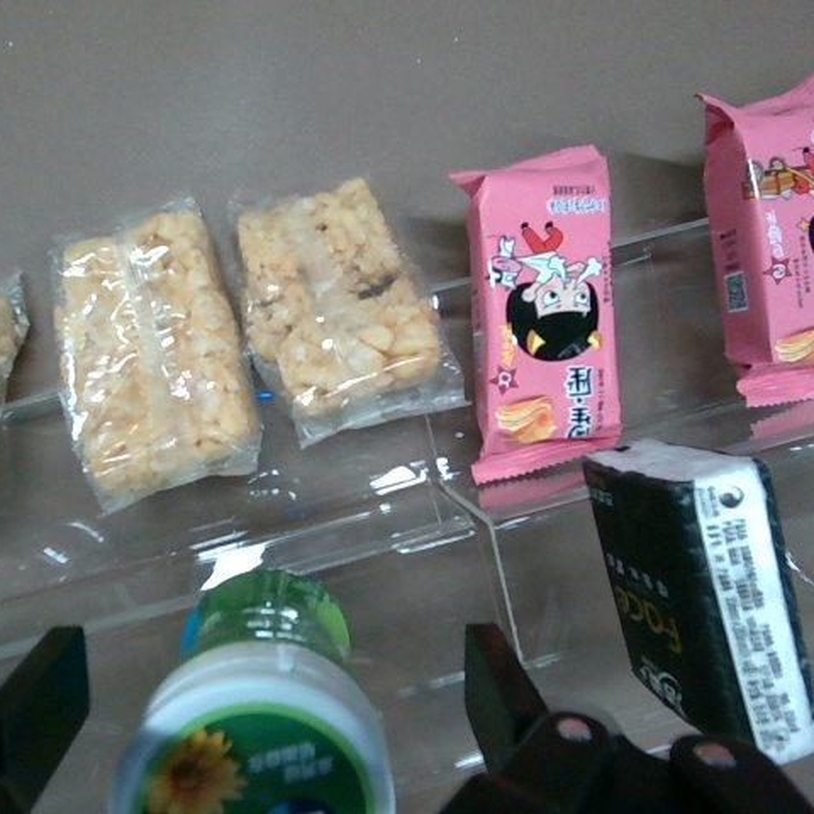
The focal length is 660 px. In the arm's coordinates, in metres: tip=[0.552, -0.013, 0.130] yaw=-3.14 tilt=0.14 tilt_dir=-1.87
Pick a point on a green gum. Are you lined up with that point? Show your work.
Green gum: at (255, 723)
Spot straight below the gripper: (282, 632)
Error right in the image ≈ -0.004 m
Error up in the image ≈ -0.005 m
Image right, in the arm's axes = (cos(yaw), sin(yaw)) = (cos(-3.14), sin(-3.14)) = (-1.000, -0.002)
Image up, in the arm's axes = (-sin(yaw), cos(yaw)) = (0.002, -1.000)
Move = error right × image right + error up × image up = -0.004 × (-1.000, -0.002) + (-0.005) × (0.002, -1.000) = (0.004, 0.005) m
New position = tip + move = (0.552, -0.013) + (0.004, 0.005) = (0.556, -0.008) m
Length of the move = √(0.004² + 0.005²) = 0.006 m
Lined up (within 0.02 m)? 0.006 < 0.02, so yes
